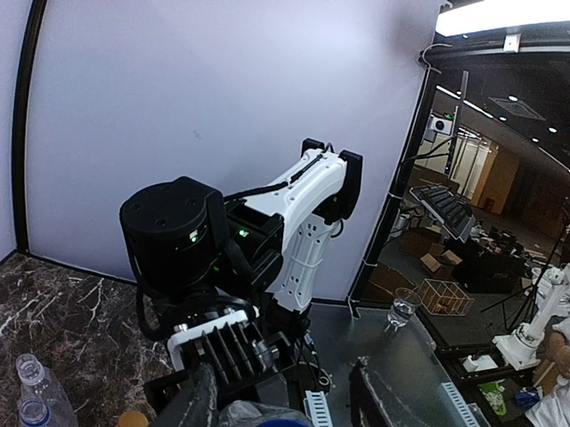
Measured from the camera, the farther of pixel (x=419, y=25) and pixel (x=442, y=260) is pixel (x=442, y=260).
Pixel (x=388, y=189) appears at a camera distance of 764 millimetres.
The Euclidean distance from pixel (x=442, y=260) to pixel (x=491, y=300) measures 851 millimetres.
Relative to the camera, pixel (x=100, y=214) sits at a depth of 711 millimetres.
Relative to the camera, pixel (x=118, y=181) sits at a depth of 686 millimetres.
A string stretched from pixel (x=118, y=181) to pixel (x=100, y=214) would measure 112 millimetres.
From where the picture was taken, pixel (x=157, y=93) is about 622 millimetres away.
